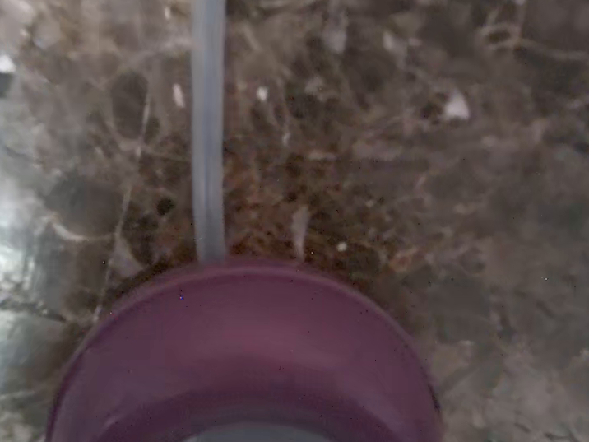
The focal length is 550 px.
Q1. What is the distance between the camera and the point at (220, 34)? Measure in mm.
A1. About 86 millimetres from the camera.

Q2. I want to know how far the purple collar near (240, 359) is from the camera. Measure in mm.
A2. Somewhere near 78 millimetres.

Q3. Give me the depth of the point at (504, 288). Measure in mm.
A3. Maybe 107 millimetres.

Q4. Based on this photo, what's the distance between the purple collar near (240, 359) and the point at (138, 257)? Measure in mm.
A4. Around 29 millimetres.

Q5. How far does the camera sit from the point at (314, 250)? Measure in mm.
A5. It's about 99 millimetres away.

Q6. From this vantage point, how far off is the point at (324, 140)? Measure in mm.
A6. About 94 millimetres.

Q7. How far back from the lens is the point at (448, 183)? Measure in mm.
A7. Depth: 99 millimetres.

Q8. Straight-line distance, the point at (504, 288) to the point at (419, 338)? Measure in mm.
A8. It's about 17 millimetres.

